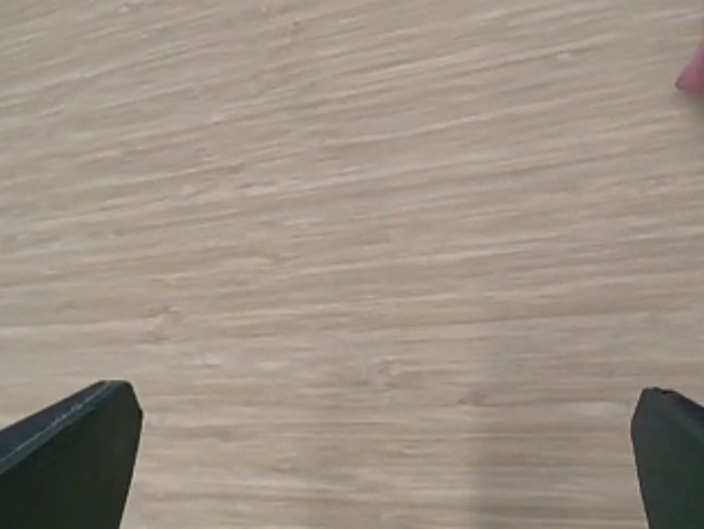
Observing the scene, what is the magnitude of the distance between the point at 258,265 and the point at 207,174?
5.8 centimetres

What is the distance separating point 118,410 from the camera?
0.145 m

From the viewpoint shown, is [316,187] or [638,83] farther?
[316,187]

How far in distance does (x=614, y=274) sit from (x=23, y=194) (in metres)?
0.298

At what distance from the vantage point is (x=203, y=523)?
0.308 metres

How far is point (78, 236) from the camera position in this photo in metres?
0.403

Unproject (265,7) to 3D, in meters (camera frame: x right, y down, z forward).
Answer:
(-0.039, -0.116, 0.402)

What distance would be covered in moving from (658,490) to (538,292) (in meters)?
0.147

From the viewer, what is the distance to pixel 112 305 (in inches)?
14.74

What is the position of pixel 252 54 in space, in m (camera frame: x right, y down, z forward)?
(-0.044, -0.093, 0.394)

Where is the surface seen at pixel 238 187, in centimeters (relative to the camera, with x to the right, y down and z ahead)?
(-4.7, -3.1, 36.5)

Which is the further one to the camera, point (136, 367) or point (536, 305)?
point (136, 367)

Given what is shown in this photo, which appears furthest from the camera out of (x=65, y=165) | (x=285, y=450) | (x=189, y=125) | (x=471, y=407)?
(x=65, y=165)

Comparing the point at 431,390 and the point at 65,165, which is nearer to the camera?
the point at 431,390

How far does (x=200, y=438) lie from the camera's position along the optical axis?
1.062 feet

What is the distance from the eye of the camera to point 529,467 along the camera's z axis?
25.8cm

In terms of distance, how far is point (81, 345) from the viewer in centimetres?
37.4

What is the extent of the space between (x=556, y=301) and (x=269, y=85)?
0.558 ft

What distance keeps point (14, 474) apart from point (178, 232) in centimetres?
27.1

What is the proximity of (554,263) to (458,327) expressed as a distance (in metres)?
0.038

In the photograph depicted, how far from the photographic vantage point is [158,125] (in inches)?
15.97

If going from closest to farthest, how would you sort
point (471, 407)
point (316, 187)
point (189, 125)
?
1. point (471, 407)
2. point (316, 187)
3. point (189, 125)

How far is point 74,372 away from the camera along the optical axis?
1.214 feet
